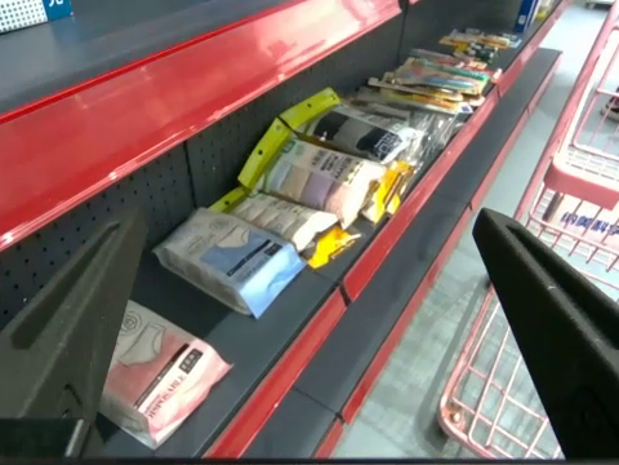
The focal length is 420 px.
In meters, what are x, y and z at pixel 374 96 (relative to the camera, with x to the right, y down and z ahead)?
(0.156, -0.330, 1.050)

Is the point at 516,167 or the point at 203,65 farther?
the point at 516,167

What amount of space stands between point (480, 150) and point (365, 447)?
1181mm

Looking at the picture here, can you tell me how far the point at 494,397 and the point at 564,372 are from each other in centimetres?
110.5

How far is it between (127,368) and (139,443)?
8.5cm

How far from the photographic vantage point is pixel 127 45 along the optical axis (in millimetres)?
184

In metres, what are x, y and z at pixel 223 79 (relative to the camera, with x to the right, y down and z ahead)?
(-0.046, -0.081, 0.224)

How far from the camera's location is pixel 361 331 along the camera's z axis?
104.9cm

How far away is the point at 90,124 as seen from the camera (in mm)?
171

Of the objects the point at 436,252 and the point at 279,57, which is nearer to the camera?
the point at 279,57

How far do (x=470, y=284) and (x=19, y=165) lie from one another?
133.9cm

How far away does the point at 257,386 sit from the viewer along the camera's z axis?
1.719 ft

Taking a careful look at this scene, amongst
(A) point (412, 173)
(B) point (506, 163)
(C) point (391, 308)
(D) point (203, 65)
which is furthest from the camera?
(B) point (506, 163)

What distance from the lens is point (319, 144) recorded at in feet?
2.617

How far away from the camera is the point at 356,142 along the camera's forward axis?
0.770 m

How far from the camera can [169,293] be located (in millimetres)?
619

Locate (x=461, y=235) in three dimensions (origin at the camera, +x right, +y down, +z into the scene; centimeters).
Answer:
(48.4, 1.2, 140.1)

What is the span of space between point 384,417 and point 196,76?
0.995 metres

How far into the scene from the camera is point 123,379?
1.570ft

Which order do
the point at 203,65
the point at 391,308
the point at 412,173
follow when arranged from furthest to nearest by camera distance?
1. the point at 391,308
2. the point at 412,173
3. the point at 203,65

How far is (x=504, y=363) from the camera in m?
1.144

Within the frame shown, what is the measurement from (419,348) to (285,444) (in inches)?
18.69

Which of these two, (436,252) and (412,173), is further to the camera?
(436,252)
